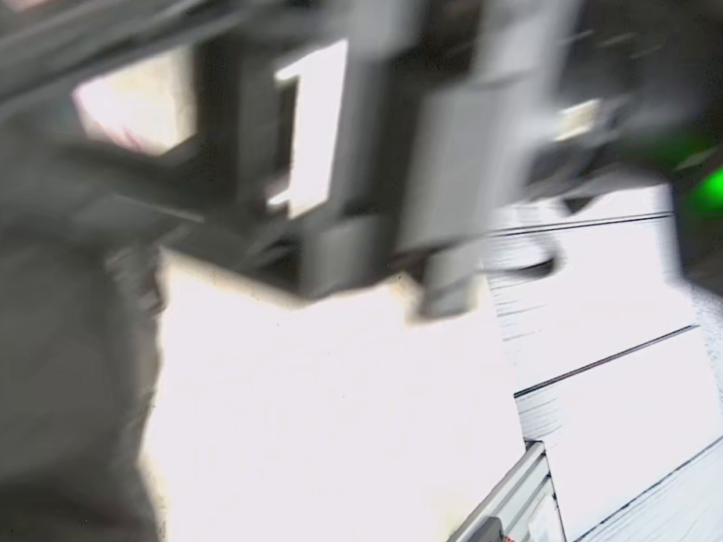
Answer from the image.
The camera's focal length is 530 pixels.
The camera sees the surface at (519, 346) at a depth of 83.7 cm.
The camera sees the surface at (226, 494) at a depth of 33.7 cm.
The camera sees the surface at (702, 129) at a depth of 15.6 cm.
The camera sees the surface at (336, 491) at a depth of 43.6 cm.
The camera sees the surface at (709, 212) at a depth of 16.3 cm.
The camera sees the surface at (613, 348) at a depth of 79.3 cm.
